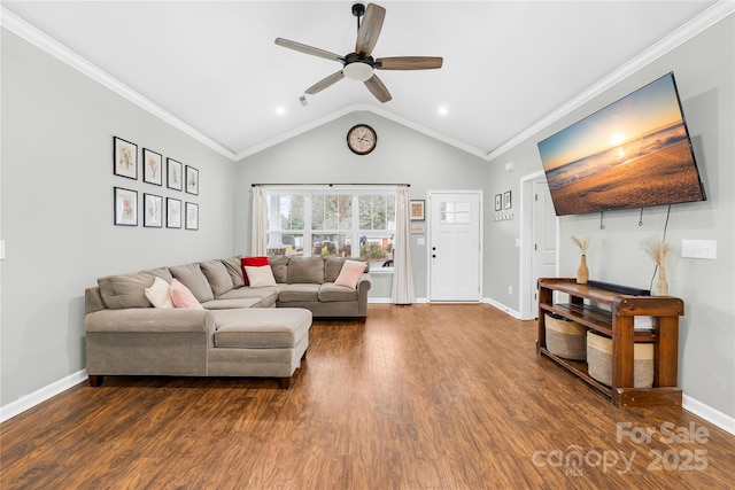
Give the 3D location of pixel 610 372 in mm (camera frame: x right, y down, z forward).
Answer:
(1758, 922, 2467)

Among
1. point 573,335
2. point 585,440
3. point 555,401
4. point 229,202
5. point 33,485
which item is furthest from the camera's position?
point 229,202

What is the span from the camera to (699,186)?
2.16 metres

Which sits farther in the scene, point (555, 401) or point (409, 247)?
point (409, 247)

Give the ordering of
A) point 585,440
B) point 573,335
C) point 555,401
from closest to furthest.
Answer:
point 585,440 < point 555,401 < point 573,335

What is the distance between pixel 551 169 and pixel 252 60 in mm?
3345

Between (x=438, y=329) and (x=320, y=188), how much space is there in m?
3.23

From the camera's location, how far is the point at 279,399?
2.43 meters

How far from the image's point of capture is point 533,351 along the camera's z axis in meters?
3.47

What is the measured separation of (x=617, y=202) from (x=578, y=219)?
71 centimetres

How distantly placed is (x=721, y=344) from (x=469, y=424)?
1.64m

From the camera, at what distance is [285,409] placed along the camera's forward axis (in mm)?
2297

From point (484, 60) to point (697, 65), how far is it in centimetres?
175

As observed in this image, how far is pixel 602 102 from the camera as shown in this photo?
10.5 feet

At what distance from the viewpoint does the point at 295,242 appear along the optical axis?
6180mm

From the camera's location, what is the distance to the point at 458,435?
6.51 ft

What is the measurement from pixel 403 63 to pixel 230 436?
299 cm

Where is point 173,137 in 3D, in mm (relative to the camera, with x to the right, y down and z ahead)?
(-2359, -1316, 4156)

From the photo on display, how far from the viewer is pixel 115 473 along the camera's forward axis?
165cm

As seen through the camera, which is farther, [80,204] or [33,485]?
[80,204]

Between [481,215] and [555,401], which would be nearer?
[555,401]

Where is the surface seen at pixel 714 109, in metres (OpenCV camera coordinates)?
(2.18, -0.85, 2.14)

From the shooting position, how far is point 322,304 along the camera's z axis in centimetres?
478
